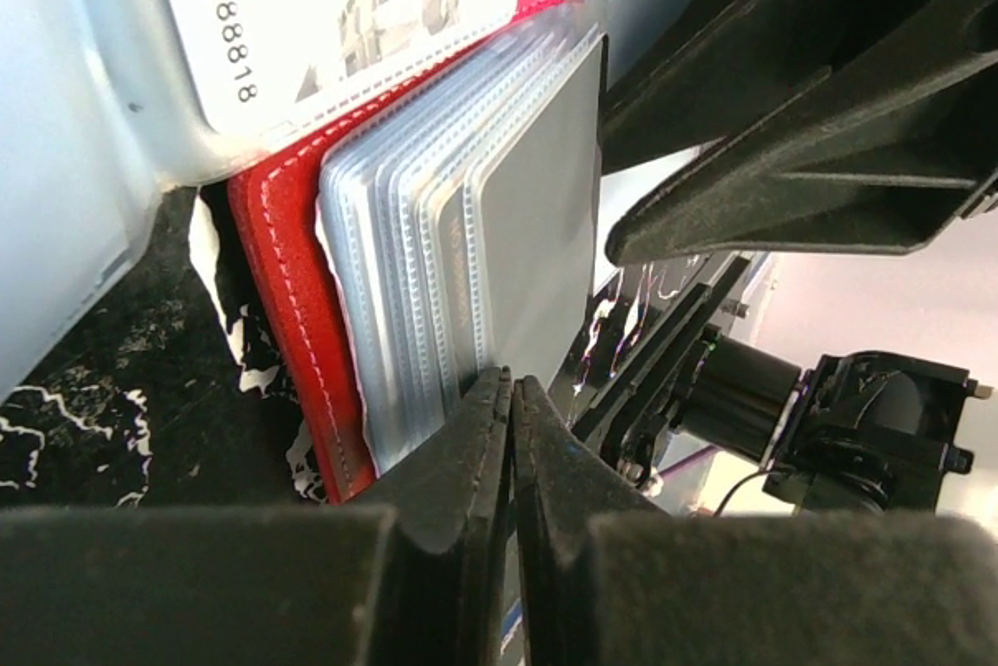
left or right the red card holder at (276, 187) - Left
